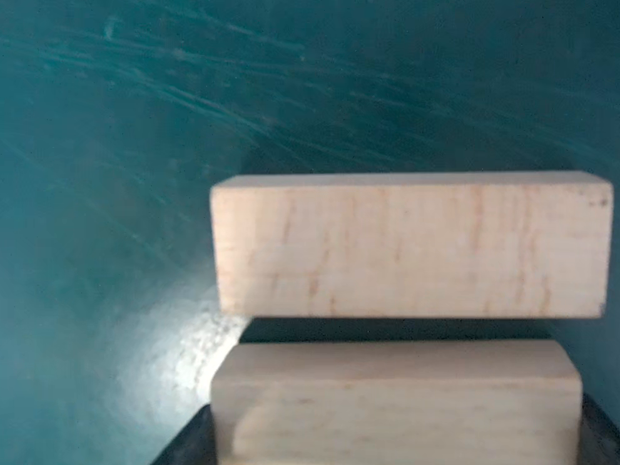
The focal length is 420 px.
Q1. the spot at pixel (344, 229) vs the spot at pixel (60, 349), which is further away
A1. spot at pixel (60, 349)

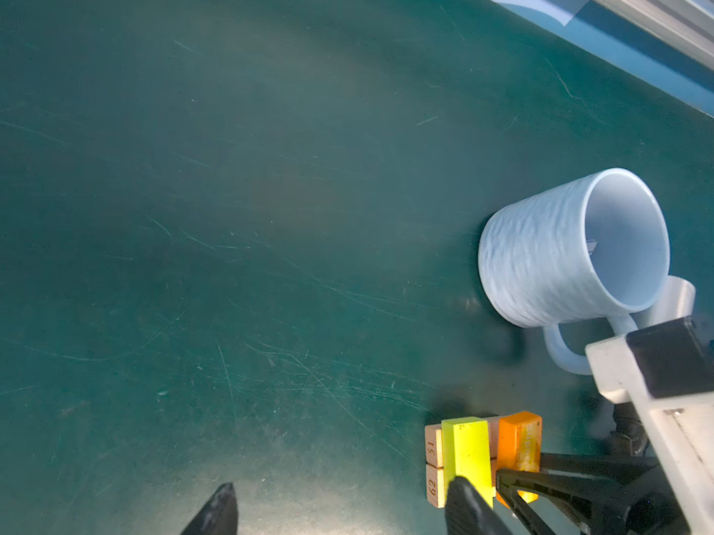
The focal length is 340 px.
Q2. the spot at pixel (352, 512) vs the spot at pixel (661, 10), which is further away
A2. spot at pixel (661, 10)

